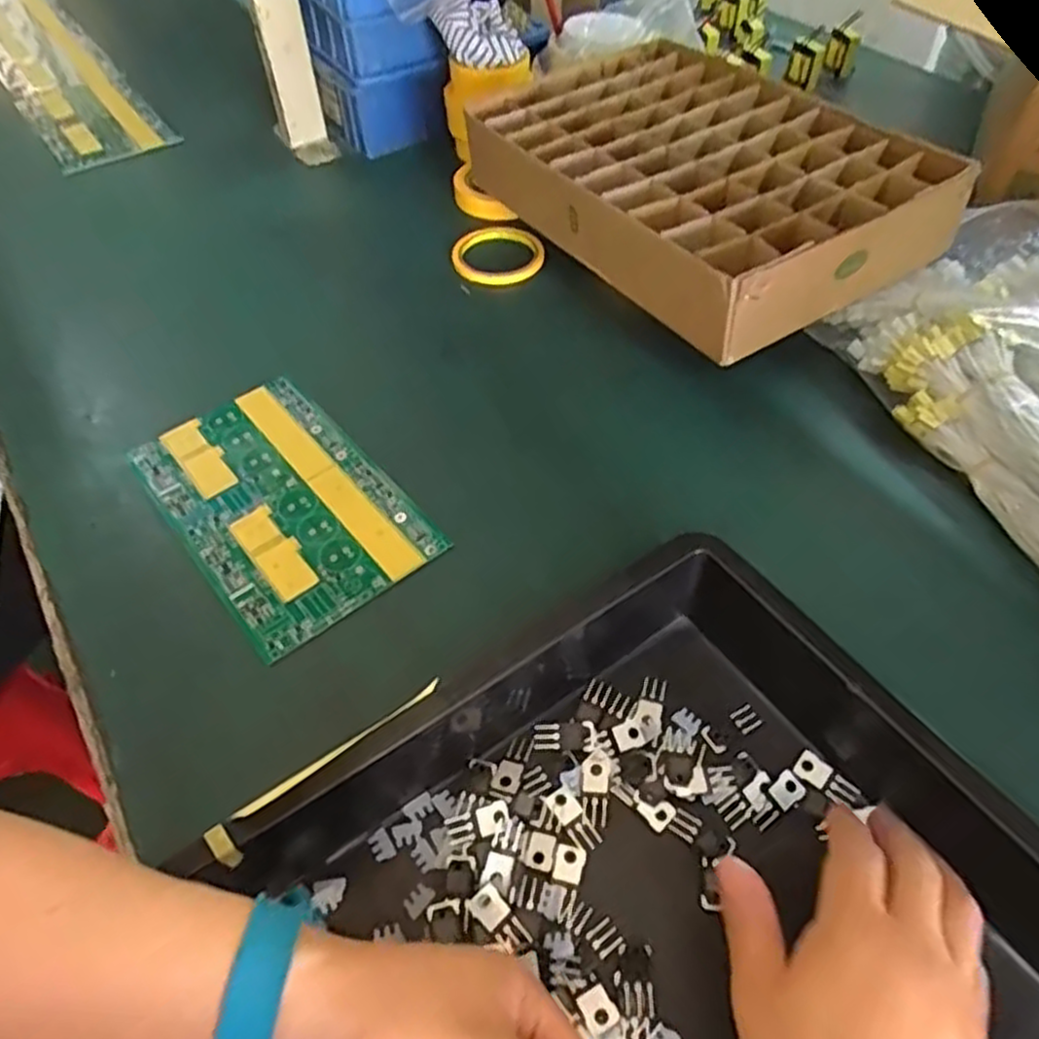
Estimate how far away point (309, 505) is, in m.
0.55
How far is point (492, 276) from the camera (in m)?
0.76
